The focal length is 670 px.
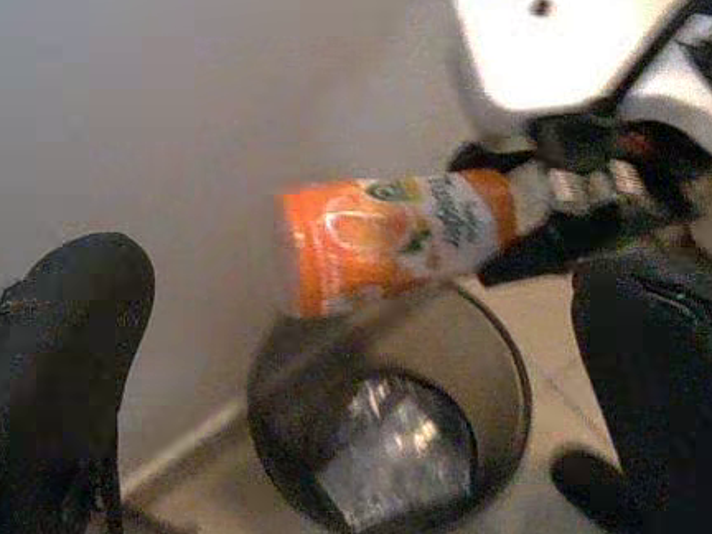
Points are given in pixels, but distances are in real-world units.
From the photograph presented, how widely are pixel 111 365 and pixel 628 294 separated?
0.066 metres

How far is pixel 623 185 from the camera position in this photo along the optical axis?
0.735 feet

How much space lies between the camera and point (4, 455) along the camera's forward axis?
6.0 cm

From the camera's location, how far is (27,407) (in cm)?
6.3

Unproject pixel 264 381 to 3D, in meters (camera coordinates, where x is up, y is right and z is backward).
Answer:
(-0.120, -0.097, -0.711)

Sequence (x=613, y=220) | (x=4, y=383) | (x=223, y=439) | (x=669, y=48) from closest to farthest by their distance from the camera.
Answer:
(x=4, y=383) < (x=669, y=48) < (x=613, y=220) < (x=223, y=439)

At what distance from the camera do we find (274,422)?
724mm

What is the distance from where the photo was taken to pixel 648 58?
0.185m

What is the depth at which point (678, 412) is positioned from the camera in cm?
7.9

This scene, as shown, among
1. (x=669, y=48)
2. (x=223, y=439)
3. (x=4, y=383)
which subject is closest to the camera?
(x=4, y=383)

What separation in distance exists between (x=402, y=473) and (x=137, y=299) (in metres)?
0.736

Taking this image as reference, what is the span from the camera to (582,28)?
19.8cm

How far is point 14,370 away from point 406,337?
2.487ft

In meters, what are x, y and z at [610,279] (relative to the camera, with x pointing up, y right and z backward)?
(-0.002, 0.034, -0.093)

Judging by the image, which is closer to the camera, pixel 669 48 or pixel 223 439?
pixel 669 48

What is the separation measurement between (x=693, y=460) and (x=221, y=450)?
2.593 feet

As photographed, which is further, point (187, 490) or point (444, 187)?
point (187, 490)

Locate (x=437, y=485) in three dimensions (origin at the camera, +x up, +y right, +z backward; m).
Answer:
(-0.245, 0.090, -0.784)

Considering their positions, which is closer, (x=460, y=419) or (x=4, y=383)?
(x=4, y=383)

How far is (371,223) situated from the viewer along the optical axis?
245mm

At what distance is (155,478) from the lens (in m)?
0.759

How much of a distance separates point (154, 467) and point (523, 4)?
0.675 m

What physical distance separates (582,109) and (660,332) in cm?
12.7
